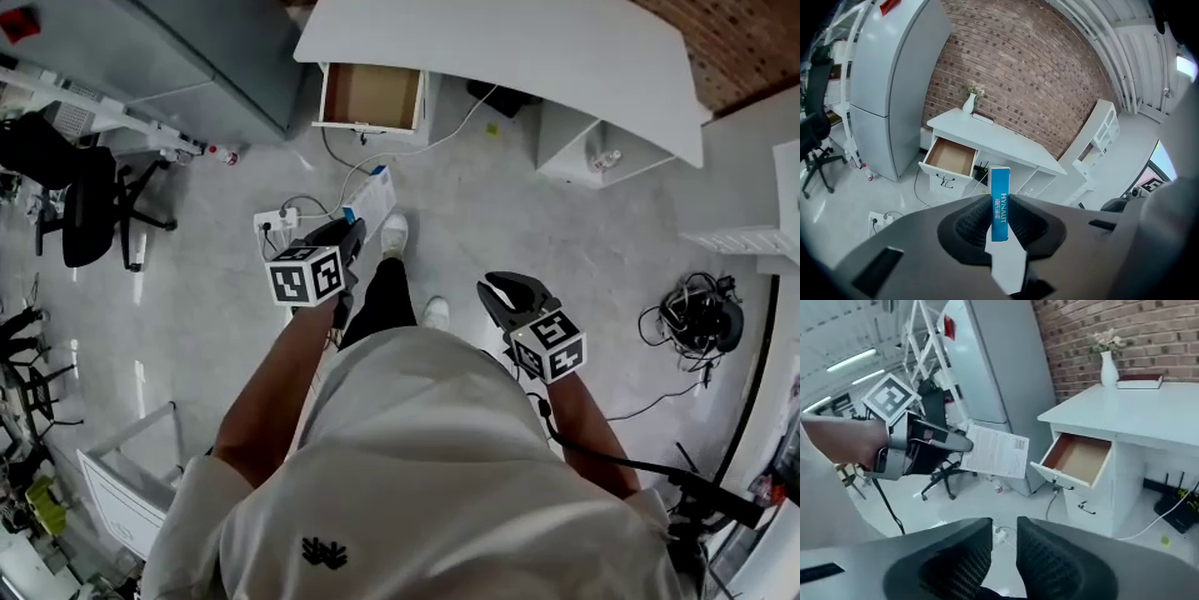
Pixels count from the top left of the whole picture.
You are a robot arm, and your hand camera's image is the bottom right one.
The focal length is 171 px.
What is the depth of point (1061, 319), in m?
1.153
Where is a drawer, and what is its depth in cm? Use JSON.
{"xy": [1081, 458], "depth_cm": 85.8}
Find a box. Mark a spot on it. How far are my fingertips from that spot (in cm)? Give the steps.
Where the fingertips would meet: at (986, 511), depth ≈ 10.7 cm
Box: at (998, 451), depth ≈ 33.3 cm
Forward = object depth - fingertip depth = 33.3 - 10.7 = 22.6 cm
Right of the fingertips ≈ 0.9 cm
Down from the fingertips ≈ -1.1 cm
Straight-line distance = √(forward² + right² + down²) = √(22.6² + 0.9² + (-1.1)²) = 22.6 cm
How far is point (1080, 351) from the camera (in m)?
1.161
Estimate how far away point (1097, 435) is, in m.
0.663
